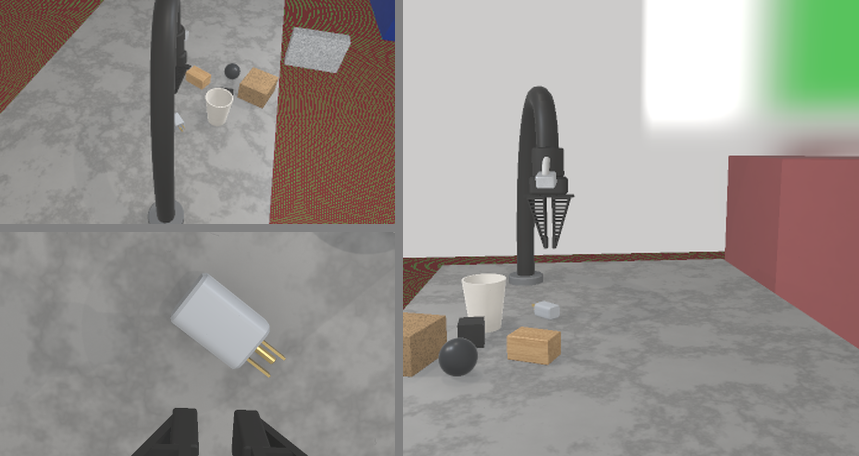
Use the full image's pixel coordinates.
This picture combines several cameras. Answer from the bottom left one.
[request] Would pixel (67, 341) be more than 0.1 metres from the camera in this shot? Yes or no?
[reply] yes
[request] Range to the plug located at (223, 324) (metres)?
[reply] roughly 0.255 metres
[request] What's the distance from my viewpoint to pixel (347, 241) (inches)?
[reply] roughly 10.7 inches
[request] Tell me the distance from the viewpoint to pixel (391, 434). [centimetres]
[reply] roughly 30.2 centimetres
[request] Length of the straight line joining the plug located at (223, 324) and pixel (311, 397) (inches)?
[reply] roughly 3.2 inches
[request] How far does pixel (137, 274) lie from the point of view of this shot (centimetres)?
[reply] roughly 27.7 centimetres
